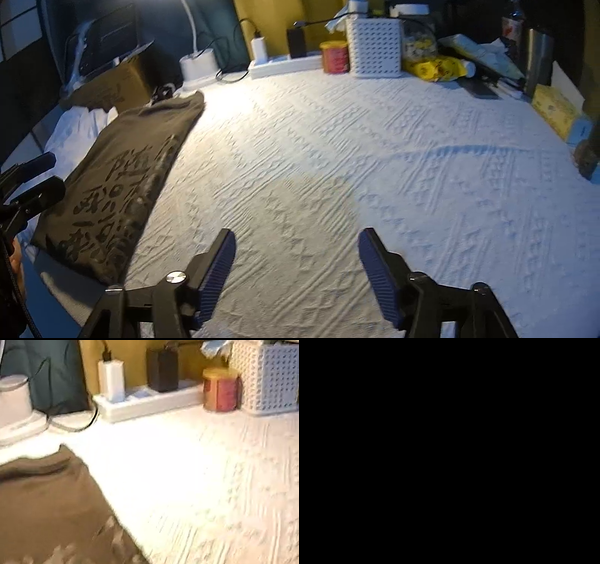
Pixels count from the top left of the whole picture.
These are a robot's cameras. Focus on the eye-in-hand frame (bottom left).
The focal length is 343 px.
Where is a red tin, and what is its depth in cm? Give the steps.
Pixel: (221, 390)
Opposite edges: (202, 389), (238, 389)
Size in the image = 238 - 202 = 36 px
True size ≈ 5.7 cm
Depth = focal length * true size / size in the image = 343 * 5.7 / 36 = 54.3 cm
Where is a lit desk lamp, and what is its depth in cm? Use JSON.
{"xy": [7, 404], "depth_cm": 45.6}
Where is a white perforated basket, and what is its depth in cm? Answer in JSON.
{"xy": [265, 376], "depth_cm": 48.4}
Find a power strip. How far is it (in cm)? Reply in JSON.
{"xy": [146, 404], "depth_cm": 51.2}
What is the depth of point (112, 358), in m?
0.513
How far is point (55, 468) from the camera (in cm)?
35.2
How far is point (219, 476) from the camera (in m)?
0.375
